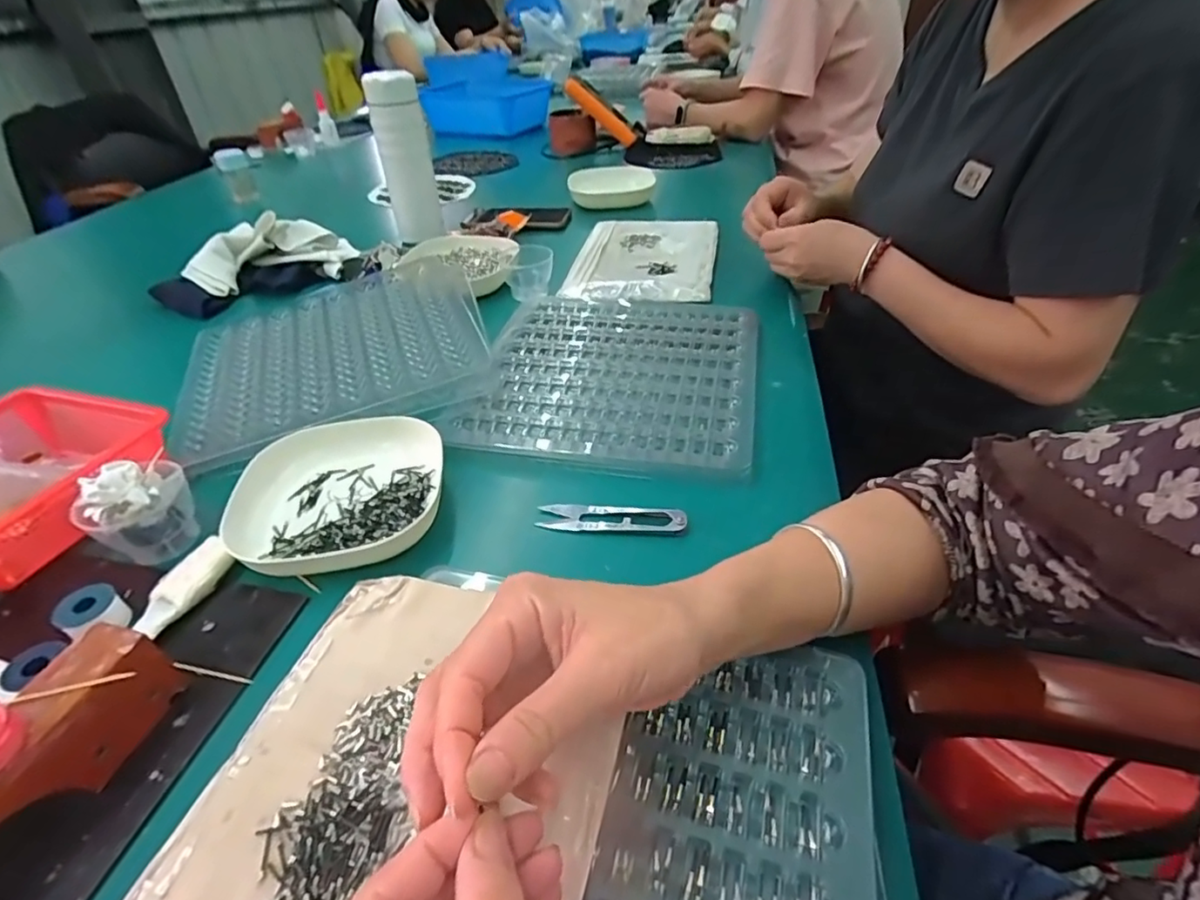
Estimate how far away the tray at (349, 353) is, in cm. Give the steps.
Edge pixels: (172, 416), (483, 324)
Real size ≈ 31.5 cm
Size in the image = √((483 - 172)² + (416 - 324)²) = 324 px
Focal length ≈ 590 px
Depth = focal length × real size / size in the image = 590 × 31.5 / 324 = 57.4 cm
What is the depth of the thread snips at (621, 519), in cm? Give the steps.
Edge pixels: (536, 522), (686, 527)
Real size ≈ 10.5 cm
Size in the image = √((686 - 536)² + (527 - 522)²) = 150 px
Depth = focal length × real size / size in the image = 590 × 10.5 / 150 = 41.3 cm
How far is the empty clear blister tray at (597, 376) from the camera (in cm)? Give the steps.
Edge pixels: (437, 422), (753, 438)
Real size ≈ 29.8 cm
Size in the image = √((753 - 437)² + (438 - 422)²) = 316 px
Depth = focal length × real size / size in the image = 590 × 29.8 / 316 = 55.6 cm
